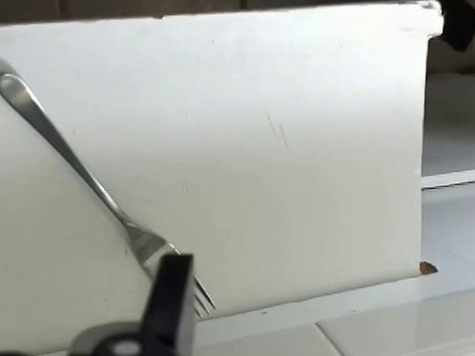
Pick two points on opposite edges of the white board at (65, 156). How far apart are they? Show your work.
Real size ≈ 17.9 cm
Opposite edges: (58, 23), (76, 333)
Size in pixels = sqrt((76 - 58)^2 + (333 - 23)^2) = 311 px
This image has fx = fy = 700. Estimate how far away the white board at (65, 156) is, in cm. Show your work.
Depth = focal length * real size / size in pixels = 700 * 17.9 / 311 = 40.3 cm
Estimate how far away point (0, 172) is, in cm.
37.8
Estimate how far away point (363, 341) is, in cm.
40.4
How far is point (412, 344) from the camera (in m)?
0.40
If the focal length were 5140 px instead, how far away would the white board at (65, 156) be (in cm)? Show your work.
Depth = focal length * real size / size in pixels = 5140 * 17.9 / 311 = 295.8 cm
